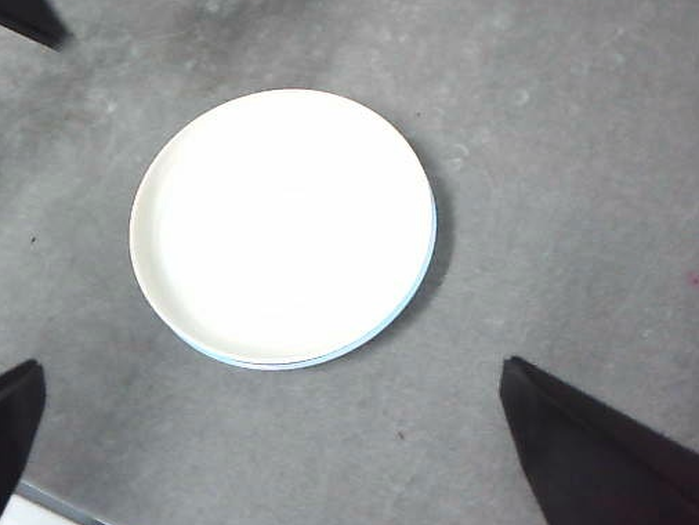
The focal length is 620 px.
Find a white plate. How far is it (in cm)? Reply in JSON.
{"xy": [285, 227], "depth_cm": 44.0}
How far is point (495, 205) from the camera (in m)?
0.42
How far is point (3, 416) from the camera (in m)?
0.11
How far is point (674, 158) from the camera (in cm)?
40.2
